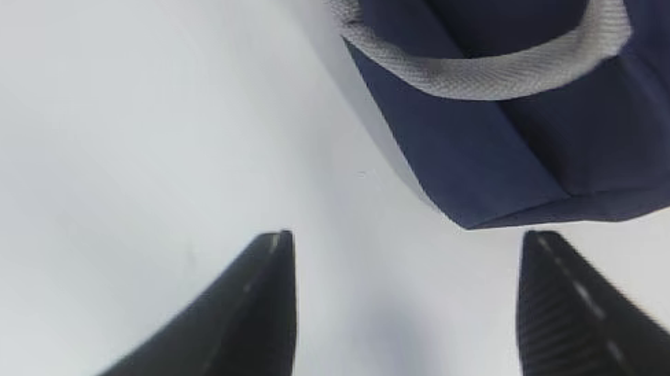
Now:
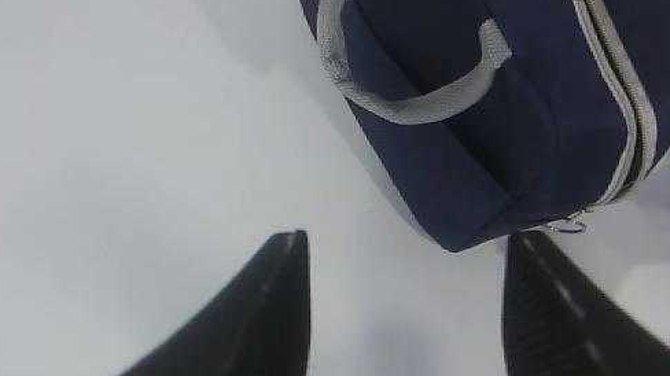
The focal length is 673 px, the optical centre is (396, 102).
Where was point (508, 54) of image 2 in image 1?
[628, 33]
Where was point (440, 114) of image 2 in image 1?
[495, 93]
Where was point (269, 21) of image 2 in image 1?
out of view
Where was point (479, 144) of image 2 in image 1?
[538, 130]
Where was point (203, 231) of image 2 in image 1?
[151, 195]
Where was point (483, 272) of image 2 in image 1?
[495, 247]
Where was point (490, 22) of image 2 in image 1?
out of view
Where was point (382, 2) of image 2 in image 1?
out of view
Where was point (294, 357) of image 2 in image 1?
on the gripper
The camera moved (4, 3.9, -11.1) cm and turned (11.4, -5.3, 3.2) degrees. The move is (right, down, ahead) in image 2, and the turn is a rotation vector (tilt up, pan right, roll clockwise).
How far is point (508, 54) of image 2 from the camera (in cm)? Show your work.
Same point in image 1: (628, 33)
Lens distortion: small
Corrected for the turn = (628, 33) rotated by (-11.4, 5.3, -3.2) degrees = (699, 152)
Disparity in x = 699 − 508 = 191 px
Pixels from centre = 699 − 396 = 303 px
Depth = (focal length × move right − pixels from centre × move ahead) ÷ disparity = (673 × 4 − 303 × (-11.1)) ÷ 191 = (2692 − (-3363.3)) ÷ 191 = 6055.3 ÷ 191 = 31.7 cm
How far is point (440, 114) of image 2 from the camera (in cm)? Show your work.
Same point in image 1: (495, 93)
Lens distortion: small
Corrected for the turn = (495, 93) rotated by (-11.4, 5.3, -3.2) degrees = (565, 222)
Disparity in x = 565 − 440 = 125 px
Pixels from centre = 565 − 396 = 169 px
Depth = (focal length × move right − pixels from centre × move ahead) ÷ disparity = (673 × 4 − 169 × (-11.1)) ÷ 125 = (2692 − (-1875.9)) ÷ 125 = 4567.9 ÷ 125 = 36.5 cm
